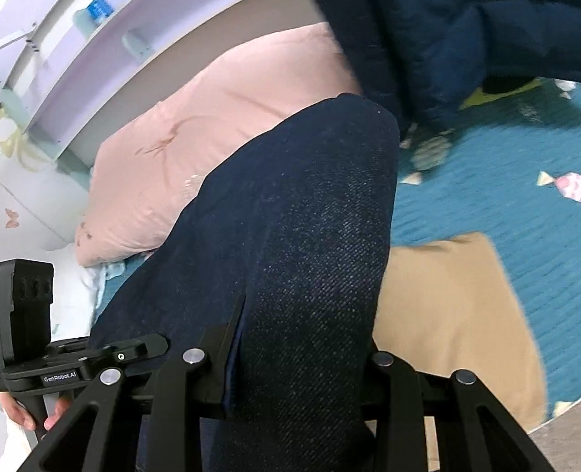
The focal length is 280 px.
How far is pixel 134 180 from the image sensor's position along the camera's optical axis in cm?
65.6

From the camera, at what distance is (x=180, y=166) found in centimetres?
60.7

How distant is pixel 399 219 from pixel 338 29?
30.2 cm

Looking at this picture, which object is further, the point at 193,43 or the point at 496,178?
the point at 193,43

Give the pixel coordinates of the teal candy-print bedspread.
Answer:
[558, 257]

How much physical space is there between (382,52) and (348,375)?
342 mm

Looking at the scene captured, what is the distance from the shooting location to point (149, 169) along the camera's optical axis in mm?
637

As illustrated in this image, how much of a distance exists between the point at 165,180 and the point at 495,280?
2.207ft

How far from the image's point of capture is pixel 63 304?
692mm

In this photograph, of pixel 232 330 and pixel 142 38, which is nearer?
pixel 232 330

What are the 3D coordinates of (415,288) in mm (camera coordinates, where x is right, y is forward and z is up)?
(140, 294, -59)

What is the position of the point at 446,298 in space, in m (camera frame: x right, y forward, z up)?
(0.173, 0.275, -0.068)

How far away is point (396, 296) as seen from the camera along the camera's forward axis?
0.979ft

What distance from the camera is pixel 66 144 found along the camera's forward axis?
0.99 m

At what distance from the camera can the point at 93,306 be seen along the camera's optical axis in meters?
0.69

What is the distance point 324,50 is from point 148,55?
76.1cm

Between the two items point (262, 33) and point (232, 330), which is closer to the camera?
point (232, 330)

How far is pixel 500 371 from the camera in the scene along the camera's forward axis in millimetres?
205
